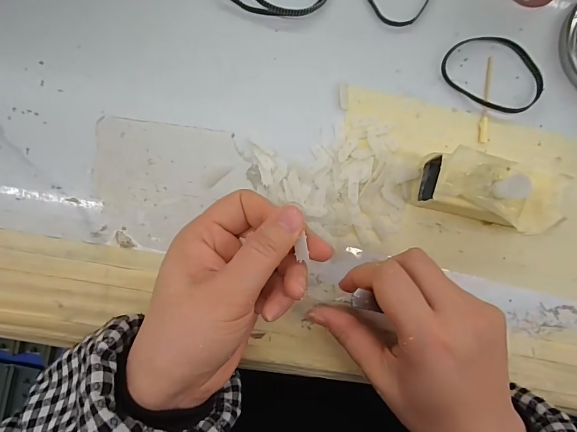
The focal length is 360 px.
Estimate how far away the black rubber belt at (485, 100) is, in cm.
24.9
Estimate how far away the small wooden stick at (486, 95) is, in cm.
25.1
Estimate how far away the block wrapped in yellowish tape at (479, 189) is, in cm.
23.4
